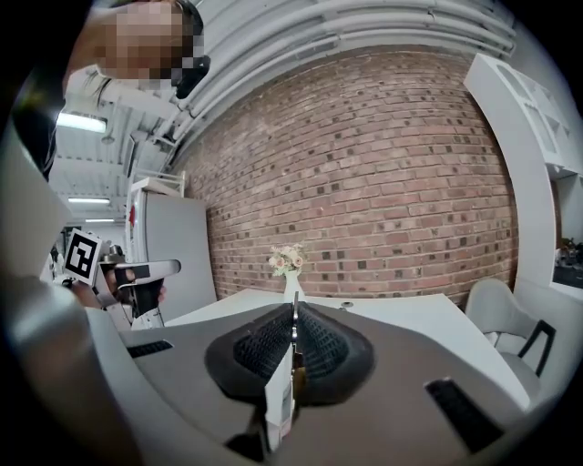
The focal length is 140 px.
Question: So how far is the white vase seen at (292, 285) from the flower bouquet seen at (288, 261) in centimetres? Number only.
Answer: 13.0

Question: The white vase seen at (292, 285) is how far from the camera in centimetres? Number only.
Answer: 60.7

